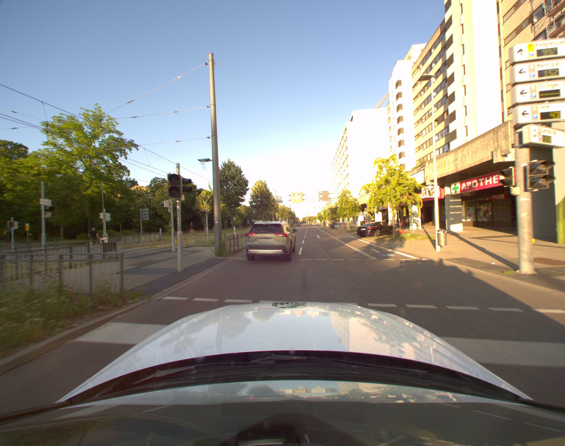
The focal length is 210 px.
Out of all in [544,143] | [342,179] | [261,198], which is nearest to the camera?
[544,143]

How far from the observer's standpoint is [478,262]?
7748 mm

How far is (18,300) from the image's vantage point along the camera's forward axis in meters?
3.91

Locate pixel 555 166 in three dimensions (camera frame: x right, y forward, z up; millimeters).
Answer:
(12689, 9955, 2567)

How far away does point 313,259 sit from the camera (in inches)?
365

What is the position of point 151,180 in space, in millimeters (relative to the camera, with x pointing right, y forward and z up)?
(-27079, 42399, 8146)

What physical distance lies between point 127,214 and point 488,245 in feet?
151

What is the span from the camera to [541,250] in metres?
8.88

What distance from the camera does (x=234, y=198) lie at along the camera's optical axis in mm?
17149

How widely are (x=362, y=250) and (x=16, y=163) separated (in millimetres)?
46499

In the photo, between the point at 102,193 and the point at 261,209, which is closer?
the point at 261,209

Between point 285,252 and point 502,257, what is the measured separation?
8.53m

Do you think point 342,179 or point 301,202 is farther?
point 342,179

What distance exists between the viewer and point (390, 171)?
55.2 ft

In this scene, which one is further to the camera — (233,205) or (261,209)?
(261,209)

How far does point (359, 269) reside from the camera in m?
7.29

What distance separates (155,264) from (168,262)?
0.53 metres

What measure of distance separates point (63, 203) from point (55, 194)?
48.7 inches

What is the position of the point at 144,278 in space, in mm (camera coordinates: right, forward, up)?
(-4317, 6436, -1703)

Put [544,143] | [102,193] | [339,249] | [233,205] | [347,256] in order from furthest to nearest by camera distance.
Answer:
1. [102,193]
2. [233,205]
3. [339,249]
4. [347,256]
5. [544,143]

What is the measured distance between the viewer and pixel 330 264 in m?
8.24

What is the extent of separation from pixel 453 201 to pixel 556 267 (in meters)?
15.1

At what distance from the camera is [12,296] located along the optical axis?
3.93 metres
